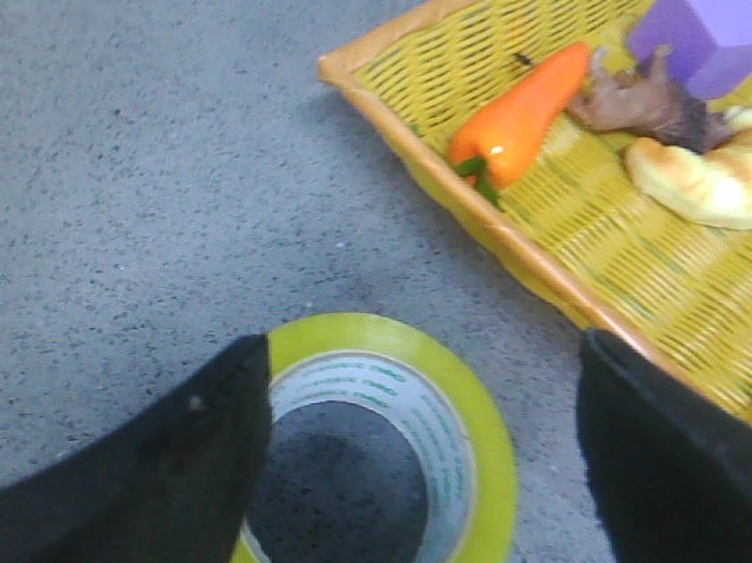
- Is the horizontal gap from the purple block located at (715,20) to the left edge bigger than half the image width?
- Yes
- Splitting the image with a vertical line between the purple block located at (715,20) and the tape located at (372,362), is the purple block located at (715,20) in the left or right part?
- Right
